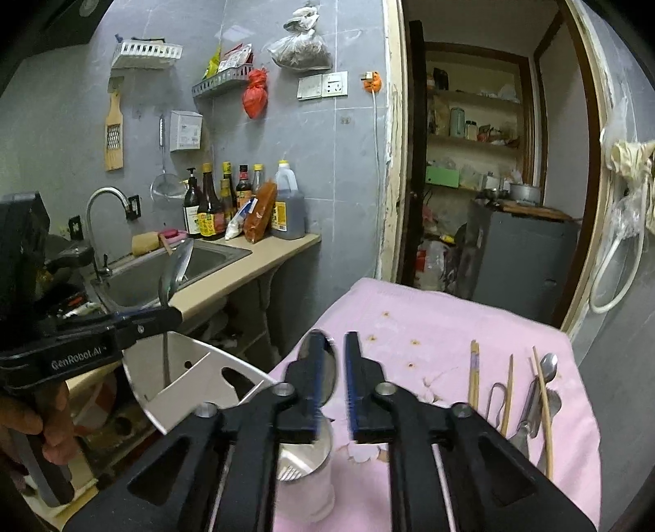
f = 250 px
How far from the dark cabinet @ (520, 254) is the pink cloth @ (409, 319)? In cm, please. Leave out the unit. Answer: 82.5
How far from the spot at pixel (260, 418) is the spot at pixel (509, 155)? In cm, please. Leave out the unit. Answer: 213.4
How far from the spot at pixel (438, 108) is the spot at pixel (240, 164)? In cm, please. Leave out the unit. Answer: 153.8
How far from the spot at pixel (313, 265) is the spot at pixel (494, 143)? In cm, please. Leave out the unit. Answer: 164.1
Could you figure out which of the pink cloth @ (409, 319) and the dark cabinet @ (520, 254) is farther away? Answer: dark cabinet
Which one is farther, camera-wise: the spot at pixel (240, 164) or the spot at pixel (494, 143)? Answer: spot at pixel (494, 143)
